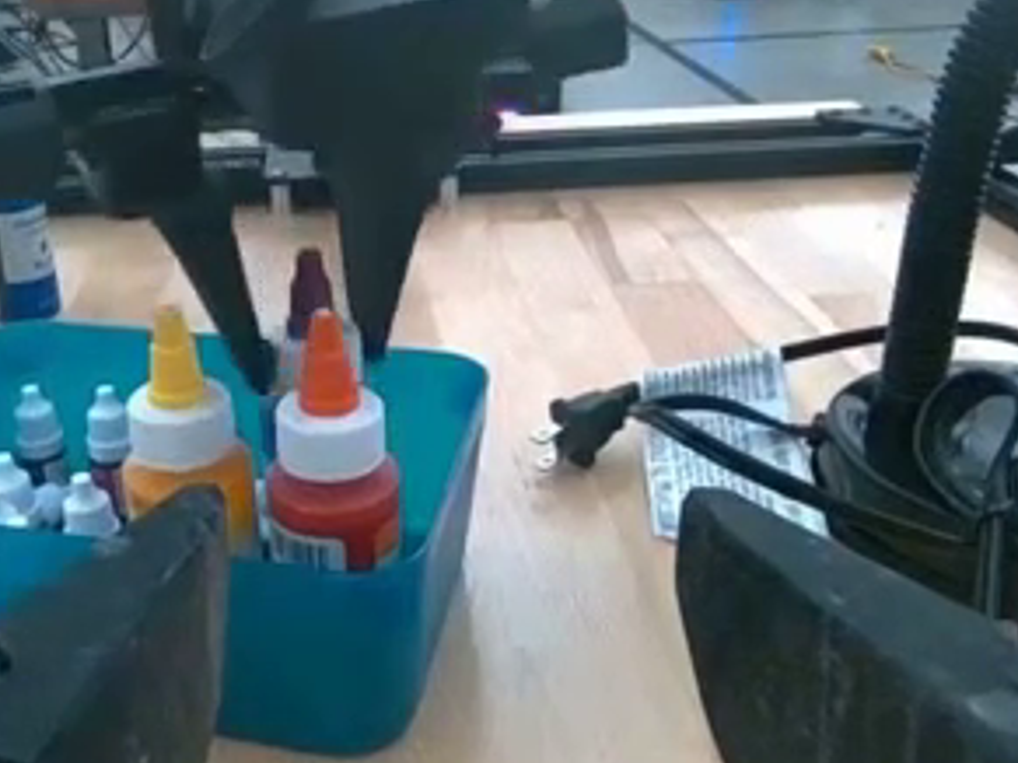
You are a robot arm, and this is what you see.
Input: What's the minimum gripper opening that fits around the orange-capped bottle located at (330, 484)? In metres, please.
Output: 0.025 metres.
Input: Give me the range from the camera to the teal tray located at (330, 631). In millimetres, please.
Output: 277 millimetres.
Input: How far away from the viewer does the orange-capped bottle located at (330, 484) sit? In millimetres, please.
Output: 271 millimetres.
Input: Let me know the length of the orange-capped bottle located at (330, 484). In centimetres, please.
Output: 6.0 centimetres.
